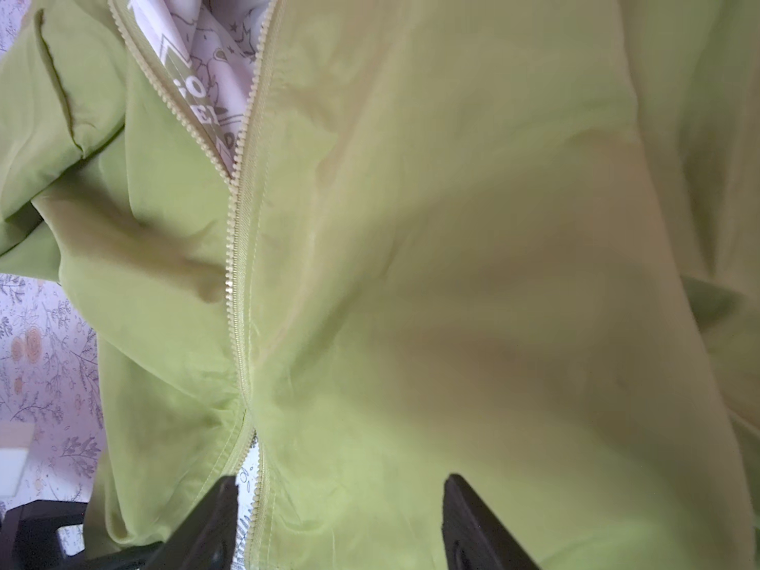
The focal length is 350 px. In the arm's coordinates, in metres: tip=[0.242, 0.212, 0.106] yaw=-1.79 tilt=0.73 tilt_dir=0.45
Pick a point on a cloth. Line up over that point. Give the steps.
Cloth: pixel (515, 260)
Where the gripper would land: (404, 439)
Gap right in the image ≈ 0.045 m
Gap up in the image ≈ 0.066 m
Image right, in the arm's axes = (cos(yaw), sin(yaw)) = (cos(-1.79), sin(-1.79)) = (-0.217, -0.976)
Image up, in the arm's axes = (-sin(yaw), cos(yaw)) = (0.976, -0.217)
Move = gap right × image right + gap up × image up = 0.045 × (-0.217, -0.976) + 0.066 × (0.976, -0.217) = (0.055, -0.058) m
Target = tip + move = (0.242, 0.212) + (0.055, -0.058) = (0.297, 0.154) m
Length of the move = √(0.055² + (-0.058)²) = 0.080 m
Already lined up (within 0.02 m)? 0.080 ≥ 0.02, so no
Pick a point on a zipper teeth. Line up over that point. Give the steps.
Zipper teeth: pixel (211, 152)
Where the gripper would land: (404, 439)
Gap right in the image ≈ -0.087 m
Gap up in the image ≈ 0.126 m
Image right, in the arm's axes = (cos(yaw), sin(yaw)) = (cos(-1.79), sin(-1.79)) = (-0.217, -0.976)
Image up, in the arm's axes = (-sin(yaw), cos(yaw)) = (0.976, -0.217)
Move = gap right × image right + gap up × image up = -0.087 × (-0.217, -0.976) + 0.126 × (0.976, -0.217) = (0.142, 0.058) m
Target = tip + move = (0.242, 0.212) + (0.142, 0.058) = (0.384, 0.270) m
Length of the move = √(0.142² + 0.058²) = 0.153 m
Already lined up (within 0.02 m)? 0.153 ≥ 0.02, so no
